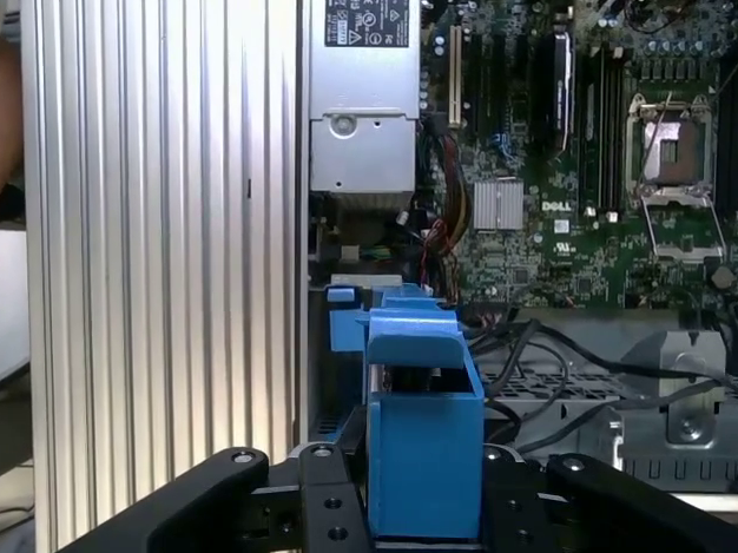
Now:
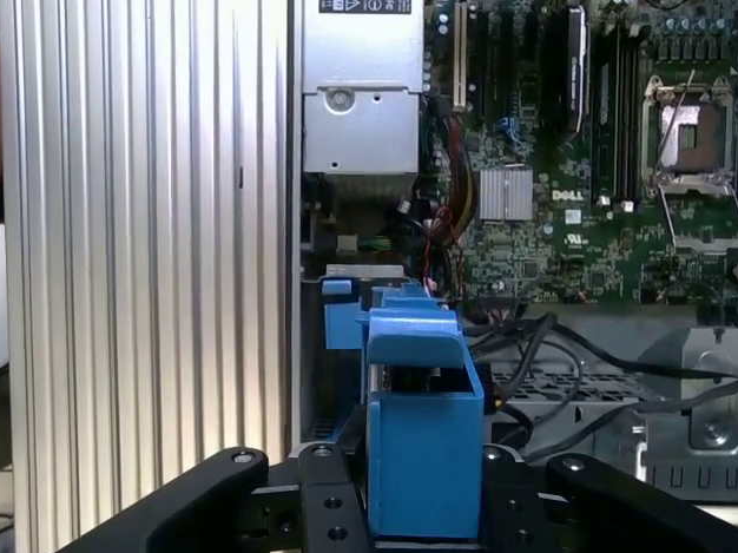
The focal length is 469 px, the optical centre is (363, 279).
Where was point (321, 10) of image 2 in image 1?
[326, 43]
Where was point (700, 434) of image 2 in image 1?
[677, 429]
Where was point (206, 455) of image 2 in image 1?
[212, 454]
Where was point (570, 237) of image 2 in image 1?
[558, 245]
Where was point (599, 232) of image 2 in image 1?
[586, 241]
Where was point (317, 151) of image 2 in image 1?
[323, 172]
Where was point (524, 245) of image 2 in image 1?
[515, 253]
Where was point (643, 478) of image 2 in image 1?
[623, 470]
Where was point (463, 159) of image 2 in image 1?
[457, 175]
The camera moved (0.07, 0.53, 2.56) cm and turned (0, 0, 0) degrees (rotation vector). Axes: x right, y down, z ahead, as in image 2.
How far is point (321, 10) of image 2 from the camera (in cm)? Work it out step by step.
In image 1: (326, 43)
Lens distortion: small
Corrected for the turn = (326, 43) rotated by (0, 0, 0) degrees = (326, 43)
Parallax in y = 43 − 10 = 33 px
Pixels from centre = 43 − 279 = -236 px
Depth = (focal length × move down − pixels from centre × move ahead) ÷ parallax = (469 × 0.53 − (-236) × 2.56) ÷ 33 = (248.57 − (-604.16)) ÷ 33 = 852.73 ÷ 33 = 25.8 cm
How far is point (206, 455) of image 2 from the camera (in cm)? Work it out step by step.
In image 1: (212, 454)
Lens distortion: small
Corrected for the turn = (212, 454) rotated by (0, 0, 0) degrees = (212, 454)
Parallax in x = 212 − 206 = 6 px, too small to triangulate
Estimated depth ≈ 41.4 cm
